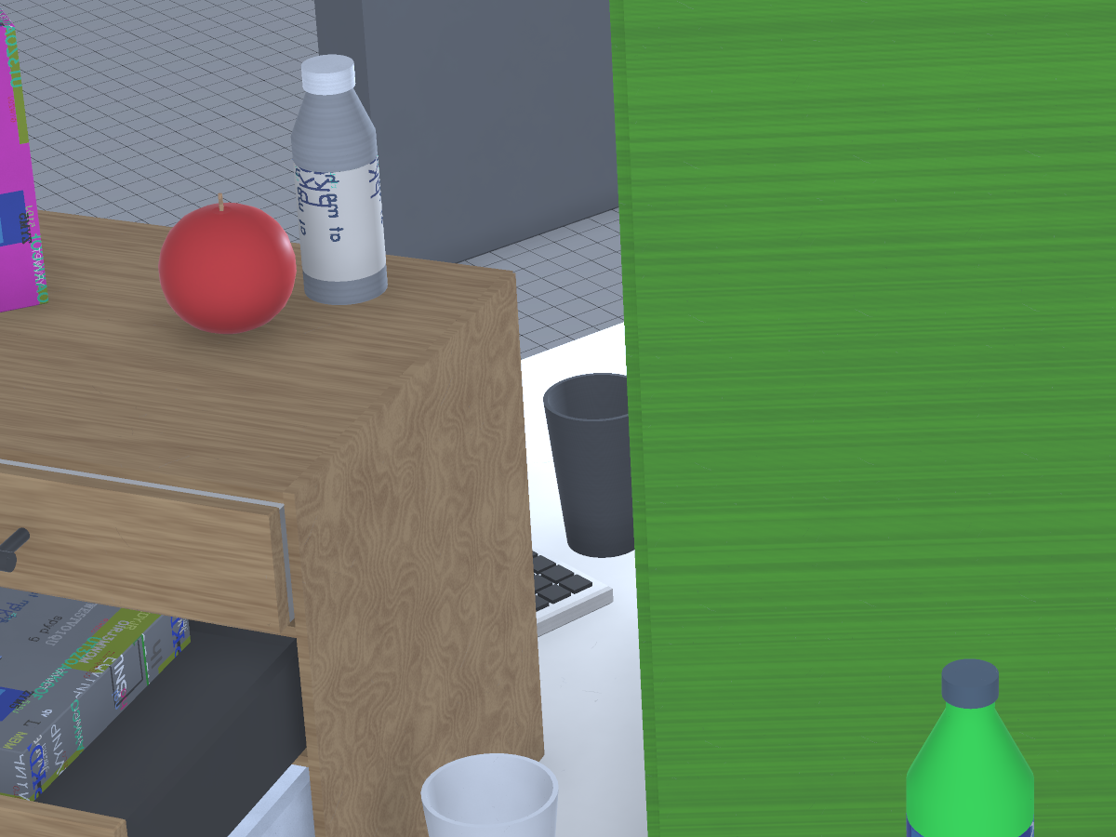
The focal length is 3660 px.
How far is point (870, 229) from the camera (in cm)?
194.1
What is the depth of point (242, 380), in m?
2.034
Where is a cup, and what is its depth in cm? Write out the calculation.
Location: (592, 461)
Opposite edges: (584, 374), (593, 556)
Size in pixels = sqrt((593 - 584)**2 + (556 - 374)**2) = 182 px
True size ~ 12.6 cm
Distance = focal length * true size / size in pixels = 3660 * 12.6 / 182 = 253.4 cm
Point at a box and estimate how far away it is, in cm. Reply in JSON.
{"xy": [70, 678], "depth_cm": 200.0}
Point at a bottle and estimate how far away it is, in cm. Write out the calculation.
Location: (338, 187)
Opposite edges: (327, 54), (346, 304)
Size in pixels = sqrt((346 - 327)**2 + (304 - 54)**2) = 251 px
True size ~ 14.5 cm
Distance = focal length * true size / size in pixels = 3660 * 14.5 / 251 = 211.4 cm
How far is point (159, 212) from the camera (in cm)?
477.1
